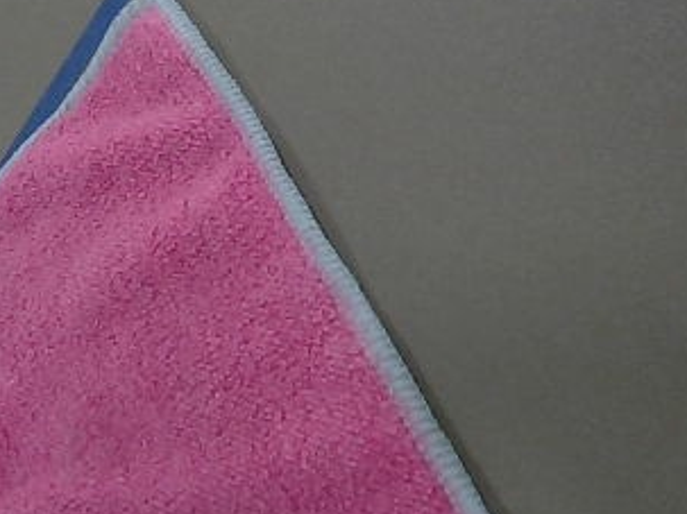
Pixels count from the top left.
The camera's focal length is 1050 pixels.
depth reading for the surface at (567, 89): 0.186 metres
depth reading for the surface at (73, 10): 0.269 metres
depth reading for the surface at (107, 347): 0.240 metres
